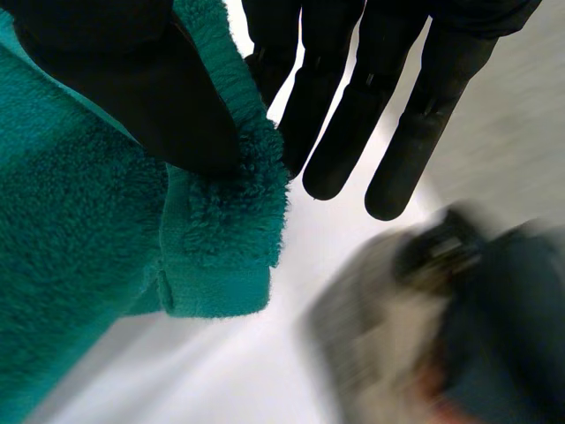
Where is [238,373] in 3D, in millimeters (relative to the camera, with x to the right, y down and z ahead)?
(-29, 117, 247)

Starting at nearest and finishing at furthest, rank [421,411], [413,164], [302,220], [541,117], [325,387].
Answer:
[413,164] < [421,411] < [325,387] < [302,220] < [541,117]

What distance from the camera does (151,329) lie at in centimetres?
21.9

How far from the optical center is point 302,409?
10.66 inches

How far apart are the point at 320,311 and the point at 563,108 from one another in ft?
1.479

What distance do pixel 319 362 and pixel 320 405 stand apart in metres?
0.033

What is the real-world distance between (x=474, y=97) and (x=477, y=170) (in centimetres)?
11.6

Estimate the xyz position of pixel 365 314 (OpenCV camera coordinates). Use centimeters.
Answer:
(6.5, 7.9, 26.0)

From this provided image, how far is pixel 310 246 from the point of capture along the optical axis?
0.348 m

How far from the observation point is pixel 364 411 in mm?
257

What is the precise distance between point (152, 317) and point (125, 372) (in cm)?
3.4

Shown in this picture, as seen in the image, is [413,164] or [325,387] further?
[325,387]

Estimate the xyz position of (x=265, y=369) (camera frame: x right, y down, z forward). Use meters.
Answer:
(-0.011, 0.122, 0.263)

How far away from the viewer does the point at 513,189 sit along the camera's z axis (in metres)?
0.542

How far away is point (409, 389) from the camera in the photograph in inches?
9.33

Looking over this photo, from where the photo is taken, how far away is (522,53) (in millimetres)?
483

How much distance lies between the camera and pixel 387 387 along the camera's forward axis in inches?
9.45

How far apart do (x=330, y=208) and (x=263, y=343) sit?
0.586ft

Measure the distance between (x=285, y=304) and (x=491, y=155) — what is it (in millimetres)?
443

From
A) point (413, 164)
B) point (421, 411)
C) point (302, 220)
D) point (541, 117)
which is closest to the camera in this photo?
point (413, 164)

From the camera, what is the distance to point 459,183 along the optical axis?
58.6cm

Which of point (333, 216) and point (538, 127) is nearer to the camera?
point (333, 216)
